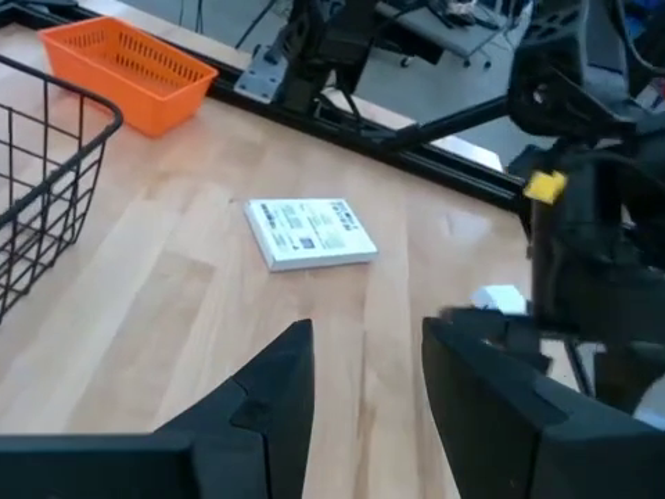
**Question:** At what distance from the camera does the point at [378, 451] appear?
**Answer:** It's about 315 mm away.

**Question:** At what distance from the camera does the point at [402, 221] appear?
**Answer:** It's about 531 mm away.

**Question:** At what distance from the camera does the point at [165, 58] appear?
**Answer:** It's about 521 mm away.

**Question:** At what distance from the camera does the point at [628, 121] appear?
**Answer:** It's about 268 mm away.

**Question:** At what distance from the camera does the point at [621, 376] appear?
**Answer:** It's about 287 mm away.

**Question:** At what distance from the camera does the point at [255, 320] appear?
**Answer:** It's about 357 mm away.

